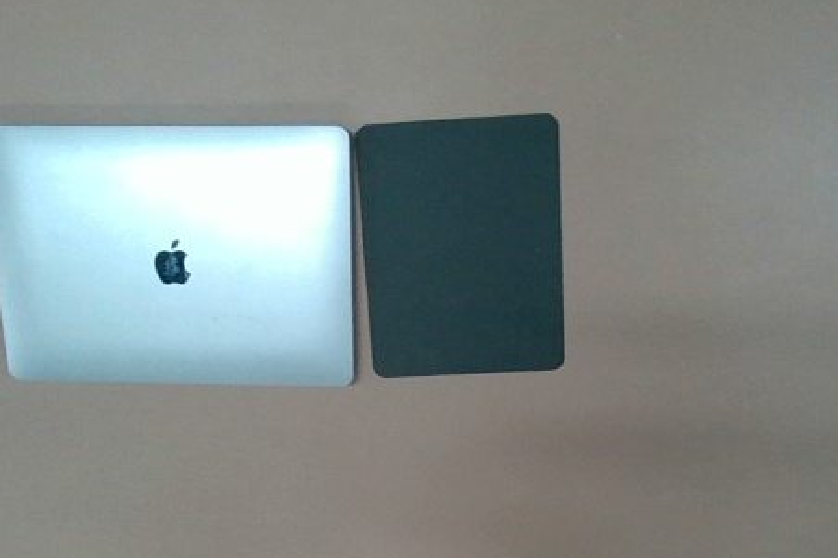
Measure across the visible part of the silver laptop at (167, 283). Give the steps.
Real span ≈ 21.0 cm
Edges: (167, 126), (167, 380)
Span in the image = 380 - 126 = 254 px
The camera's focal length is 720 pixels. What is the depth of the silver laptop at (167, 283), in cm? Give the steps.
Distance from the camera = focal length * real span / span in the image = 720 * 21.0 / 254 = 59.5 cm
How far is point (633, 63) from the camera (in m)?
0.561
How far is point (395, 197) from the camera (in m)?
0.587
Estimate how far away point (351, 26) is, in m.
0.560
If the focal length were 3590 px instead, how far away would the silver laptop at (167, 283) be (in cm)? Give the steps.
Distance from the camera = focal length * real span / span in the image = 3590 * 21.0 / 254 = 296.8 cm
